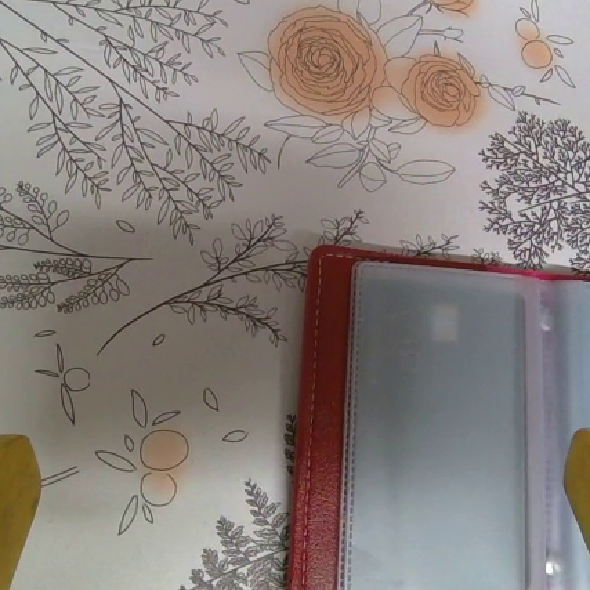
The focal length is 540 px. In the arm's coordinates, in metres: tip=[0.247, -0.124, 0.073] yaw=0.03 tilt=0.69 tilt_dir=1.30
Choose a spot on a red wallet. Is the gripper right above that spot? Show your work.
Red wallet: pixel (441, 424)
Going straight down, the gripper lands at: (251, 424)
Gap right in the picture ~ 0.056 m
Gap up in the picture ~ -0.002 m
Picture right, in the arm's axes = (cos(yaw), sin(yaw)) = (cos(0.03), sin(0.03)) = (1.000, 0.030)
Picture up, in the arm's axes = (-sin(yaw), cos(yaw)) = (-0.030, 1.000)
Move = gap right * picture right + gap up * picture up = 0.056 * (1.000, 0.030) + (-0.002) * (-0.030, 1.000) = (0.056, 0.000) m
Goal = tip + move = (0.247, -0.124) + (0.056, 0.000) = (0.303, -0.124) m
Distance to move = sqrt(0.056**2 + 0.000**2) = 0.056 m
Lined up (within 0.02 m)? 0.056 >= 0.02, so no
